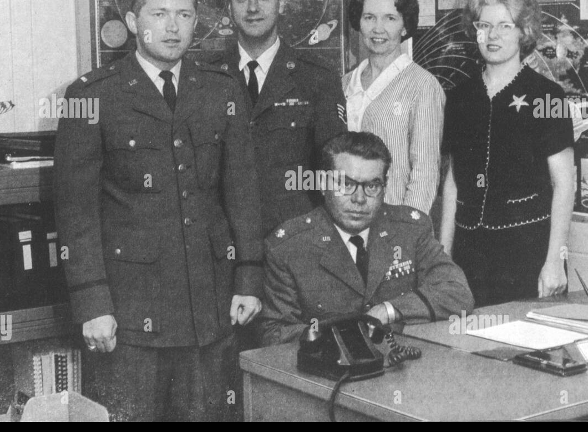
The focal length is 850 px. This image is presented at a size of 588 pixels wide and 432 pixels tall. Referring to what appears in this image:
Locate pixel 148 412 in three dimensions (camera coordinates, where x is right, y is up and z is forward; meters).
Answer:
(-0.39, -0.53, 2.31)

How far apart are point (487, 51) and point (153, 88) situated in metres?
1.02

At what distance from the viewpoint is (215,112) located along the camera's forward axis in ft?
7.49

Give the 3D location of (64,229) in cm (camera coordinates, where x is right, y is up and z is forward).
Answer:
(-58, -3, 215)

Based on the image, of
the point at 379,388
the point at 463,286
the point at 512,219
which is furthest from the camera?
the point at 512,219

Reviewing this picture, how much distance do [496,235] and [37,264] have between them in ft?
4.48

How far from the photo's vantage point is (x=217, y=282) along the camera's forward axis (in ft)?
7.71

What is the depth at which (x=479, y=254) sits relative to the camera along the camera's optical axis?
8.44 feet

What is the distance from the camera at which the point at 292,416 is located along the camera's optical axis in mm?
1709

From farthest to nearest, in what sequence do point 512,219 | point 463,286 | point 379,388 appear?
1. point 512,219
2. point 463,286
3. point 379,388

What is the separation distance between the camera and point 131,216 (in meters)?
2.22

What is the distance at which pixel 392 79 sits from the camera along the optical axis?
2684 millimetres

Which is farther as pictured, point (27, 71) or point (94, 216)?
point (27, 71)

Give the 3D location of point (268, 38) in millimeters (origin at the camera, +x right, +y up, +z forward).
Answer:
(-80, 553, 2640)

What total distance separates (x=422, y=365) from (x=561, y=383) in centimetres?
27

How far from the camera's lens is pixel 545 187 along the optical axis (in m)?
2.47

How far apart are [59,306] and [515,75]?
5.02 feet

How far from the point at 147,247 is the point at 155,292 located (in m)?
0.13

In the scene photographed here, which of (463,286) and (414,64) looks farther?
(414,64)

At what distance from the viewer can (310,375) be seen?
5.43 ft

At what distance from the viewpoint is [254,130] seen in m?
2.57

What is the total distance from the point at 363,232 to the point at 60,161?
786 millimetres

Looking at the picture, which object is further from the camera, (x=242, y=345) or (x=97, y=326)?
(x=242, y=345)
